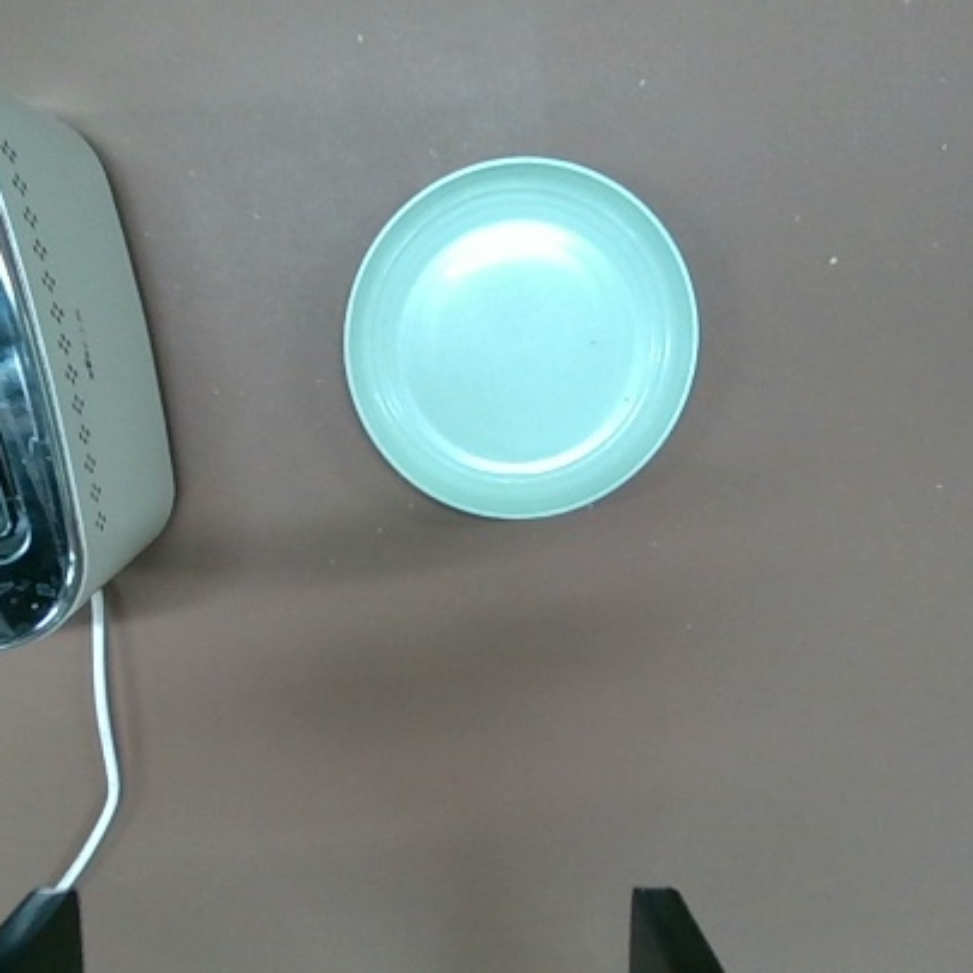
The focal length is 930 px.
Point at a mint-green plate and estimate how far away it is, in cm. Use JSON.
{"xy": [522, 335], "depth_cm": 53.8}
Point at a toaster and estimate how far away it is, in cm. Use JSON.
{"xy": [87, 380], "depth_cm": 42.4}
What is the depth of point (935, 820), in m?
0.628
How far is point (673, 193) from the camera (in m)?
0.524
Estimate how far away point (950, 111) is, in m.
0.512
